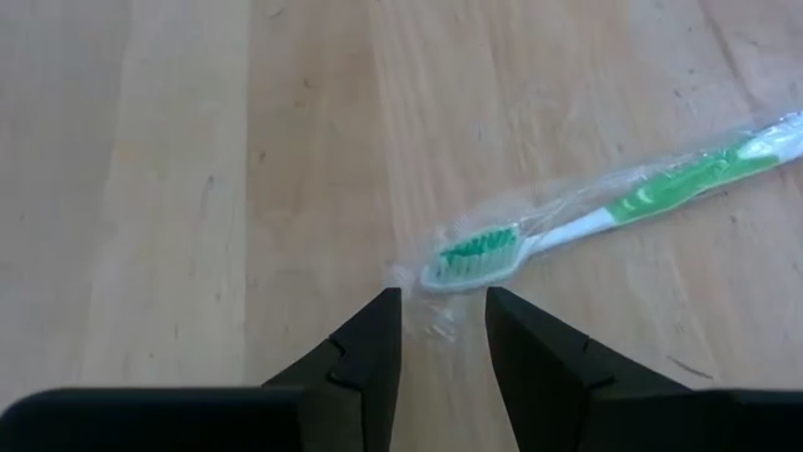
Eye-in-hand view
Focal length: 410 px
How far off is the slim toothbrush from the fingertips in each gripper direction?

It's 1.2 cm to the right, 0.2 cm up and 2.0 cm forward.

